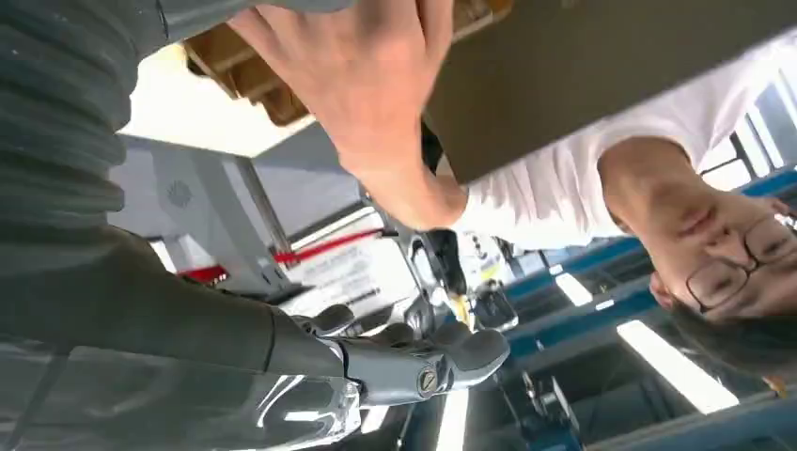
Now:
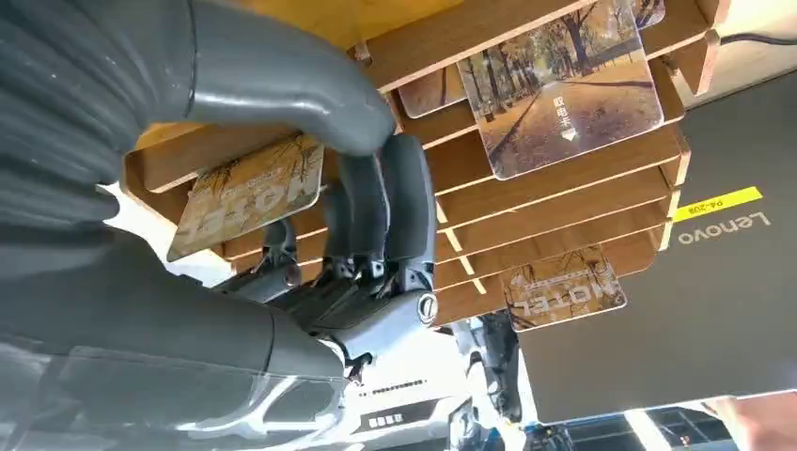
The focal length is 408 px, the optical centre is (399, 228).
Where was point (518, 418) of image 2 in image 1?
[463, 291]
